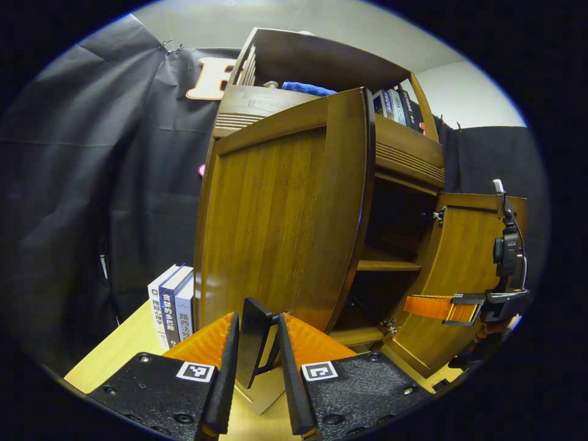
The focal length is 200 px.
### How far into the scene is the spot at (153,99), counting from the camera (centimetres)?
Measured from the camera, the spot at (153,99) is 44 centimetres away.

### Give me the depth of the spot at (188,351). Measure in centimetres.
Looking through the camera, the spot at (188,351) is about 7 centimetres away.

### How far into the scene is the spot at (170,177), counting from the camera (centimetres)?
In this image, the depth of the spot at (170,177) is roughly 58 centimetres.

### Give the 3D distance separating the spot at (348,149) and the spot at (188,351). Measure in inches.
Measured in 3D, the distance from the spot at (348,149) to the spot at (188,351) is 7 inches.

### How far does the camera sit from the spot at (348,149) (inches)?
Relative to the camera, the spot at (348,149) sits at a depth of 5 inches.

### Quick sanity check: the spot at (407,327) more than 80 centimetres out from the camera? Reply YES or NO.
NO

